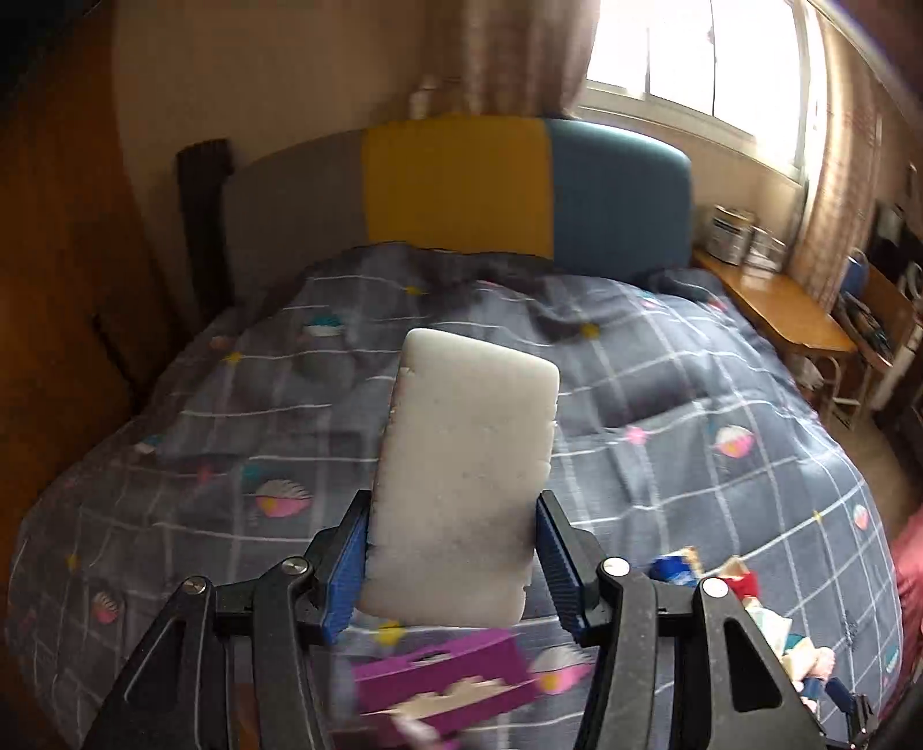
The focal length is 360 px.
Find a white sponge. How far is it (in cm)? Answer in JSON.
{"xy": [469, 433], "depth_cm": 11.2}
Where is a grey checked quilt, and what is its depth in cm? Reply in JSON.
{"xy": [687, 436], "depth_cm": 39.1}
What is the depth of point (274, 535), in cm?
35.4
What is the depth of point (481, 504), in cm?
10.7
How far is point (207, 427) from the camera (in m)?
0.44
